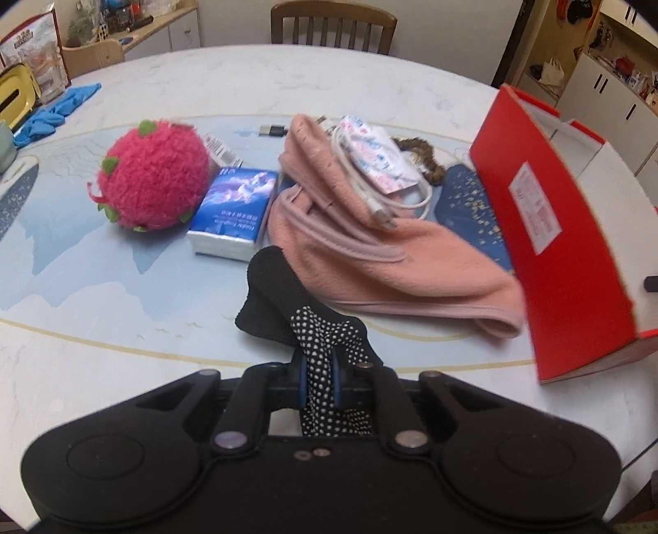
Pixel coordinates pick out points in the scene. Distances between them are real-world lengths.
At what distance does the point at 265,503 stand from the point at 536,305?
239 millimetres

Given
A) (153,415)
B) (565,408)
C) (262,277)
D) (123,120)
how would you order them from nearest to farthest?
(153,415) < (262,277) < (565,408) < (123,120)

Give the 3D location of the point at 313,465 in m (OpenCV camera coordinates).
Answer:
(-0.002, 0.037, 0.053)

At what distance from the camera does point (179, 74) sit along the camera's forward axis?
14.83 inches

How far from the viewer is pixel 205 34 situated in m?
0.825

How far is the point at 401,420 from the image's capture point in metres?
0.069

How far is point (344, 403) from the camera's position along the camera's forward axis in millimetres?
99

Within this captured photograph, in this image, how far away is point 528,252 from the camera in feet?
0.703

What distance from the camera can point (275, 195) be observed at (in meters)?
0.224

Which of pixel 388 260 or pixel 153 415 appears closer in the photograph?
pixel 153 415

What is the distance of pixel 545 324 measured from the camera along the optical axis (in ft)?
0.614

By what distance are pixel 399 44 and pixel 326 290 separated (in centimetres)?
119.3

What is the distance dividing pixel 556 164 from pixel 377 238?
0.157m

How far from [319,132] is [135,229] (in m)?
0.162

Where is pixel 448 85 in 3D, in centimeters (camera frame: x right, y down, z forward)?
(21.9, -34.4, 42.9)

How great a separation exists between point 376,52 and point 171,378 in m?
1.174

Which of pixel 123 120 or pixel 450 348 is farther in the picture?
pixel 123 120

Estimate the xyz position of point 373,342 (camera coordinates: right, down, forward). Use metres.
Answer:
(0.032, 0.040, 0.193)

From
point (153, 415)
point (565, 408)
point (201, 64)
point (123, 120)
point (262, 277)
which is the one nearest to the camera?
point (153, 415)

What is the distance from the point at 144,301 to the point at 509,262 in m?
0.298

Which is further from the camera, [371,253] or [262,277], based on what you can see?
[371,253]

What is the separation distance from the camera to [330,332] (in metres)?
0.136

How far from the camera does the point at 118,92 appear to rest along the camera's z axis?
35.1 centimetres
